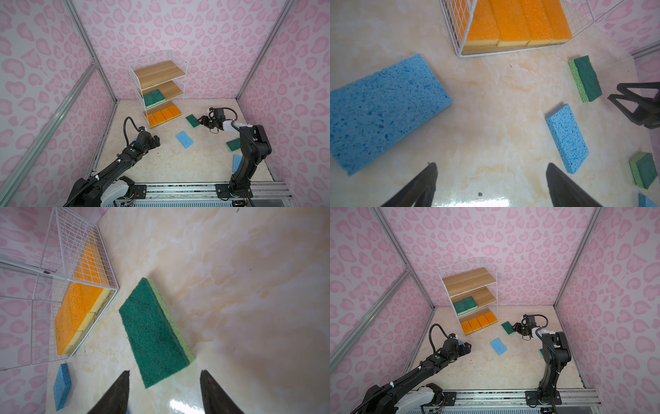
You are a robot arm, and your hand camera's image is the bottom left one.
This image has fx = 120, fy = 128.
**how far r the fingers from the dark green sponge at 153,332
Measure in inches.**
The gap between the jaw tips and the dark green sponge at 153,332 is about 2.1 inches.

